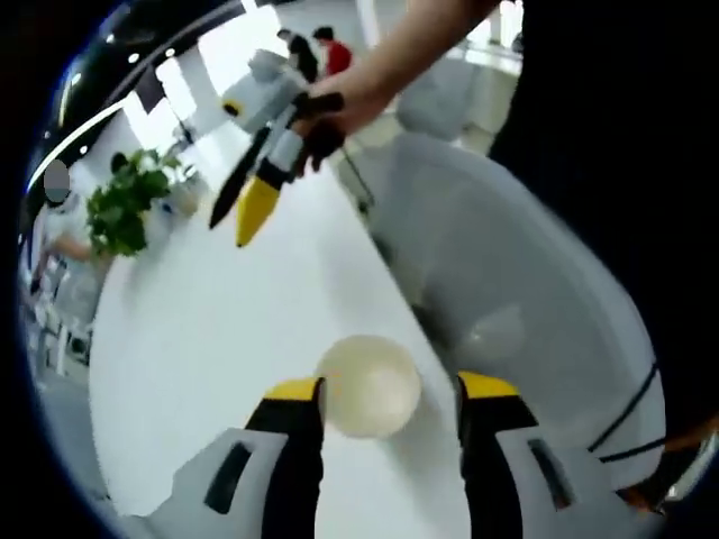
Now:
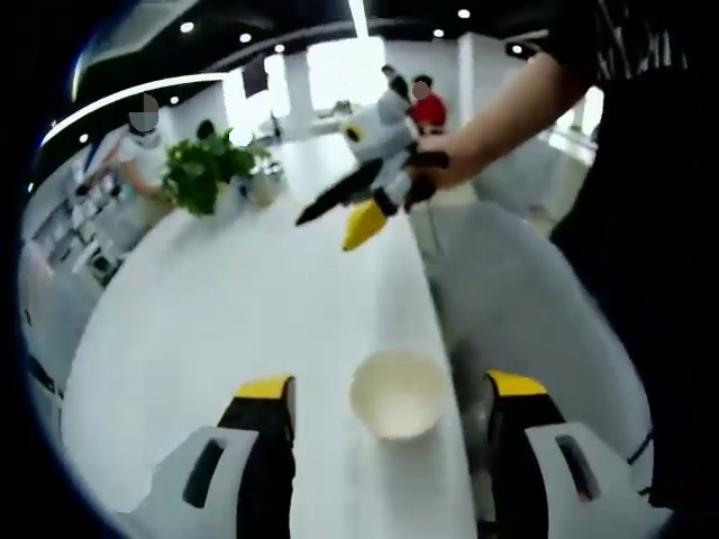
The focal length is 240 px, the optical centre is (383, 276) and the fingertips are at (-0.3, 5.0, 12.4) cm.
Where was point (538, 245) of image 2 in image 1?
[479, 168]
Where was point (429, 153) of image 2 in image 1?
[320, 99]
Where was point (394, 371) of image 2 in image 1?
[357, 360]
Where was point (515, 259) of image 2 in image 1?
[456, 190]
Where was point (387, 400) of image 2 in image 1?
[356, 394]
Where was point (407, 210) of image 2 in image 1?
[316, 169]
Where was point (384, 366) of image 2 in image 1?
[345, 357]
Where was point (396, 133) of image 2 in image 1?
[279, 89]
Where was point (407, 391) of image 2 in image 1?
[375, 379]
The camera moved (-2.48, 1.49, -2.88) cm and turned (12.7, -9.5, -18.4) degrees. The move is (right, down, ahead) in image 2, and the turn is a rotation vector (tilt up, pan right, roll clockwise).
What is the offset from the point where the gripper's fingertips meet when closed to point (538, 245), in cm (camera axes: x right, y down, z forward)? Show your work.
Match in image 1: (479, 168)
Lens distortion: too large to triangulate
Estimated depth ≈ 22.6 cm
Right of the camera ≈ 17.3 cm
Down from the camera ≈ -3.4 cm
Offset = (right, down, depth) - fingertips = (17.3, -3.4, 22.6) - (-0.3, 5.0, 12.4) = (17.6, -8.4, 10.2) cm
If I closed now, would that point be between the fingertips? no
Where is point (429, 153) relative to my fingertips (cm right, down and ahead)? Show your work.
Match in image 1: (320, 99)
Lens distortion: too large to triangulate
Estimated depth ≈ 23.5 cm
Right of the camera ≈ 5.0 cm
Down from the camera ≈ -13.5 cm
Offset = (right, down, depth) - fingertips = (5.0, -13.5, 23.5) - (-0.3, 5.0, 12.4) = (5.3, -18.5, 11.1) cm
If I closed now, would that point be between the fingertips? no
